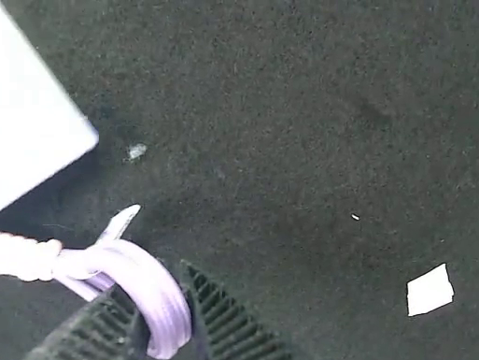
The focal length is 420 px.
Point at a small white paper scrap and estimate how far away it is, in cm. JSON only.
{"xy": [428, 291], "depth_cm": 21.6}
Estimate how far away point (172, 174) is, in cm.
18.8
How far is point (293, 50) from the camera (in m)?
0.179
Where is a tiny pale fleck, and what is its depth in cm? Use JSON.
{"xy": [135, 151], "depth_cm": 18.3}
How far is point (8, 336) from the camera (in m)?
0.200
